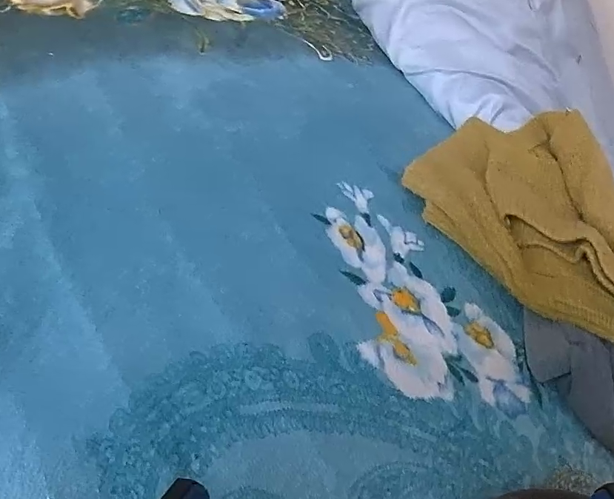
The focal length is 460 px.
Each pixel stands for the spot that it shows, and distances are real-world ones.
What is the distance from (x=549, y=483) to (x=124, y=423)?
0.995 ft

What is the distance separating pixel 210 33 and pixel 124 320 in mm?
326

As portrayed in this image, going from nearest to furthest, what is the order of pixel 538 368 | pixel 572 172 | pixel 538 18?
pixel 538 368
pixel 572 172
pixel 538 18

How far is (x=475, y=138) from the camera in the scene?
467 millimetres

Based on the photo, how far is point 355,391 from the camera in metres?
0.27

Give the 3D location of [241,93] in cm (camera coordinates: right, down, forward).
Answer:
(-6.2, -14.0, 38.8)

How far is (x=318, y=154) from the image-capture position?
1.260ft

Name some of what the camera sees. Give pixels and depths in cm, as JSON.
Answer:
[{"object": "bed", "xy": [92, 243], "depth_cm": 24.7}]

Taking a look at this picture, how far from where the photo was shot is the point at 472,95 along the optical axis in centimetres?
50.4

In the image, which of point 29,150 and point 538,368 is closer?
point 29,150

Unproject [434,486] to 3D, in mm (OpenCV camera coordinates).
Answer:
(76, 146, 245)

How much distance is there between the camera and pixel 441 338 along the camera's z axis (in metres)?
0.32

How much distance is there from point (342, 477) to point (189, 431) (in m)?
0.09

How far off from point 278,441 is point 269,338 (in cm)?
6.2

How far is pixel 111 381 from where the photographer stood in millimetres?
208

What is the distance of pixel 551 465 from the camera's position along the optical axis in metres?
0.29

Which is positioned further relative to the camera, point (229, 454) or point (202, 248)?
point (202, 248)

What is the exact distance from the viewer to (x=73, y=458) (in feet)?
0.58
